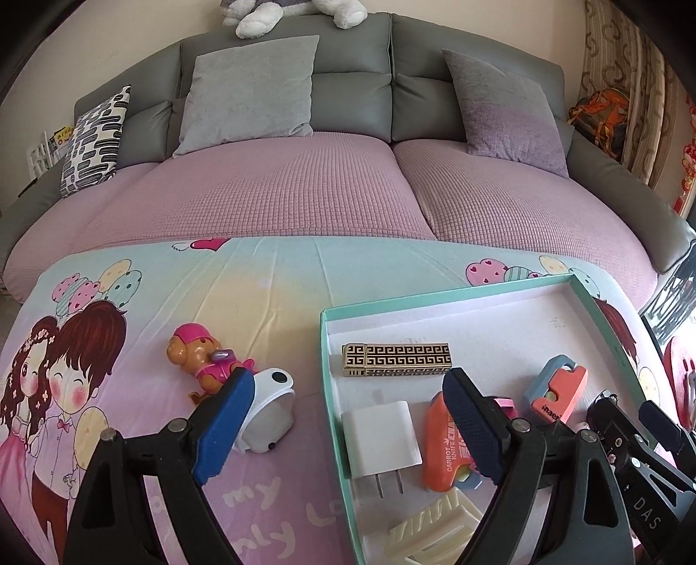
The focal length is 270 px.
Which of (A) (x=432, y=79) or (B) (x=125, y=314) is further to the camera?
(A) (x=432, y=79)

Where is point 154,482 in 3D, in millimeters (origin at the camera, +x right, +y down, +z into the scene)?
(-143, 136, 123)

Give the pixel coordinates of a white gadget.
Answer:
(272,408)

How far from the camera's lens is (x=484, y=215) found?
0.38 metres

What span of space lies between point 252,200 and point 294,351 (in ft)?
0.90

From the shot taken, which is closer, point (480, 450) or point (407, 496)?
point (480, 450)

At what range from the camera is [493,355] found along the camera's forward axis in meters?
0.20

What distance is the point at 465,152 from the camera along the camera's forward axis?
575 mm

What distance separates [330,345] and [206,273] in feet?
0.52

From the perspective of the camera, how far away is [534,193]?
0.43m

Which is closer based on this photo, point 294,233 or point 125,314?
point 125,314

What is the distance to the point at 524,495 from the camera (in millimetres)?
40

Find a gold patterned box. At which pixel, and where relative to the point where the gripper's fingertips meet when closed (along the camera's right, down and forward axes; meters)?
(396,360), offset (0.035, 0.008, 0.052)

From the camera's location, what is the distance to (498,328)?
0.708ft

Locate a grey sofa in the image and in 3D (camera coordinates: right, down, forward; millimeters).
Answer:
[348,87], at (4, -645, 623)

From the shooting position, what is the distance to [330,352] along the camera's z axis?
20.2cm

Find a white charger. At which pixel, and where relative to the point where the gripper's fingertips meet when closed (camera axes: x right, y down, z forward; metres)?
[382,439], offset (0.020, 0.045, 0.006)

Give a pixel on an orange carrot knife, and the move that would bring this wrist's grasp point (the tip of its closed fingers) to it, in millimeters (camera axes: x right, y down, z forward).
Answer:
(448, 447), offset (61, 54, 4)

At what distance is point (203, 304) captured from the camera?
0.753 feet

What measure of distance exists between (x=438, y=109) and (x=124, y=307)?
34.63 inches

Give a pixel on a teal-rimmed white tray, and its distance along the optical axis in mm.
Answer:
(435,300), 211 mm

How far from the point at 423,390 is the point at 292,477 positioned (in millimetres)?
110

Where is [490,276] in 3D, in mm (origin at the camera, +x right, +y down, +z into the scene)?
(156, -25, 260)
